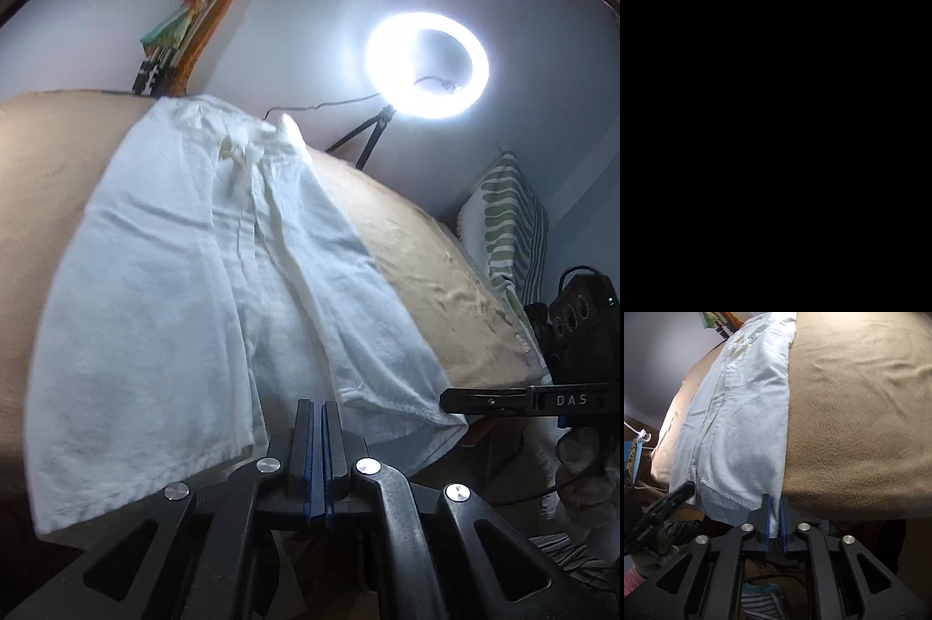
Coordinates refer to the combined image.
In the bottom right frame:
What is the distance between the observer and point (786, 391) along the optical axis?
0.475 feet

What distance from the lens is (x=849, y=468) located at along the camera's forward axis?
10.4 centimetres

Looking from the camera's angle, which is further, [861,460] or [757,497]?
[757,497]

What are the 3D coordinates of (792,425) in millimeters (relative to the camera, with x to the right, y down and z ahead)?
(14, -40, 140)

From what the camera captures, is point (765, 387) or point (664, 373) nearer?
point (765, 387)

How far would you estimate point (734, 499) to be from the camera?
0.448 ft

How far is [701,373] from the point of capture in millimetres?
365

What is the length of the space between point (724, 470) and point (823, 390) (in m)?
0.14

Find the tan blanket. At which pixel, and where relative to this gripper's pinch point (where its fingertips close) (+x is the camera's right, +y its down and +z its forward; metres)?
[866,418], offset (0.077, -0.070, -0.031)

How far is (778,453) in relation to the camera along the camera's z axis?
12.4 centimetres

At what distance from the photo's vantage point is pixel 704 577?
48 mm

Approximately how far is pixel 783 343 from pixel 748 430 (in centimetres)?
17.5

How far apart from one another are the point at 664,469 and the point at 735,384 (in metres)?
0.27

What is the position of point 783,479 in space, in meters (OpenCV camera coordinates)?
(0.005, 0.012, 0.129)

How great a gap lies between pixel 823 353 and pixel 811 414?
97mm

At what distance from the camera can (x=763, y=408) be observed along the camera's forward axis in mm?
148

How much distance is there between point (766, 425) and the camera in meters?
0.14
